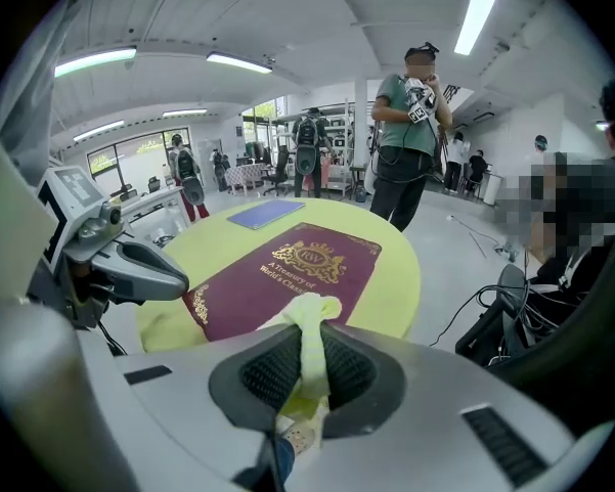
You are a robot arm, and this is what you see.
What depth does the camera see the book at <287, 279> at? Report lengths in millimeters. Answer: About 166 millimeters.
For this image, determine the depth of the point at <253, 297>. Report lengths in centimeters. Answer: About 14.8 centimeters.
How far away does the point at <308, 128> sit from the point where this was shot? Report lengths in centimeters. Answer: About 210.0 centimeters.
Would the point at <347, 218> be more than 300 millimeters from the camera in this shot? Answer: Yes.
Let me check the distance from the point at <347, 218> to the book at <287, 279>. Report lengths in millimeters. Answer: About 299 millimeters.
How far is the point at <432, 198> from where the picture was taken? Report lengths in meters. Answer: About 2.840 meters.
